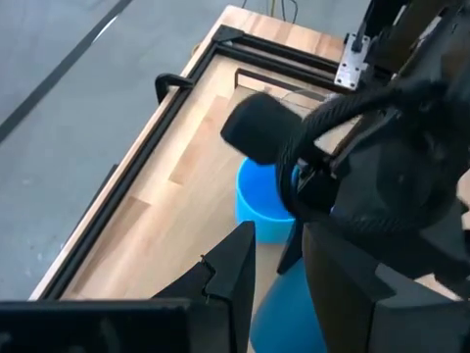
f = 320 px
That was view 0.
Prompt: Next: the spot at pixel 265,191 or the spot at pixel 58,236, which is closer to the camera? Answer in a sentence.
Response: The spot at pixel 265,191 is closer to the camera.

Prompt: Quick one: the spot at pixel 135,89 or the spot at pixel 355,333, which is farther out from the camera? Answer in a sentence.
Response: The spot at pixel 135,89 is further away.

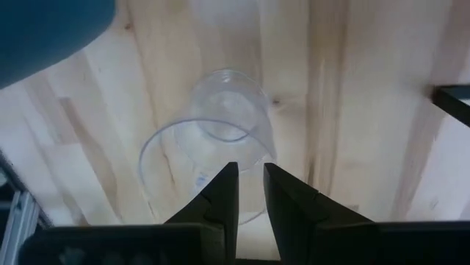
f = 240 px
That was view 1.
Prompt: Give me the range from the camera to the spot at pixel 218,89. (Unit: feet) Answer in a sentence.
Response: The spot at pixel 218,89 sits about 0.6 ft away.

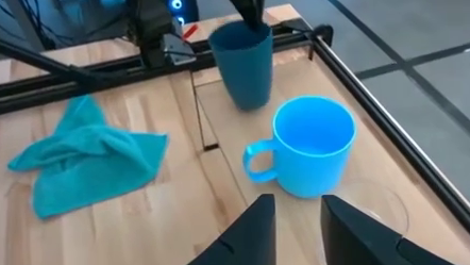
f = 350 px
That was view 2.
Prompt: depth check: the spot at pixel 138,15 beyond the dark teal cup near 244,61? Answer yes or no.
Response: yes

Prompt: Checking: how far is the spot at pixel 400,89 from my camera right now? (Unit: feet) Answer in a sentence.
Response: I'd estimate 6.6 ft.

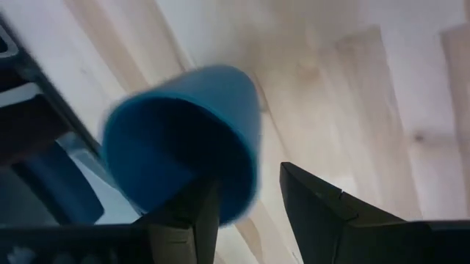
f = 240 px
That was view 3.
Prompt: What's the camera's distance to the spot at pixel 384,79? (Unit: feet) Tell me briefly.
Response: 0.6 ft from the camera.

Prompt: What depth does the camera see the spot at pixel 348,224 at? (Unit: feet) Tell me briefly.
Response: Depth: 0.2 ft.

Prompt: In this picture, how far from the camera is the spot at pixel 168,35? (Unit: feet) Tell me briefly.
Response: 0.6 ft or so.

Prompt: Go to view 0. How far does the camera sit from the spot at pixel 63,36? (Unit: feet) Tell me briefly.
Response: Maybe 6.3 ft.

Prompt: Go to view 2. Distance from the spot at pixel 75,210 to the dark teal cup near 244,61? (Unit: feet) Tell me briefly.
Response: Roughly 1.2 ft.

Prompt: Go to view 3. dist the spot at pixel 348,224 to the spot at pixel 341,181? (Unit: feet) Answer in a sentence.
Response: My estimate is 0.6 ft.

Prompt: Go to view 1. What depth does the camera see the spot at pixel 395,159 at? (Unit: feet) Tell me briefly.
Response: Maybe 0.7 ft.

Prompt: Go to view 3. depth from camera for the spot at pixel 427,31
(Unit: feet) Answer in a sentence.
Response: It's roughly 0.5 ft from the lens.

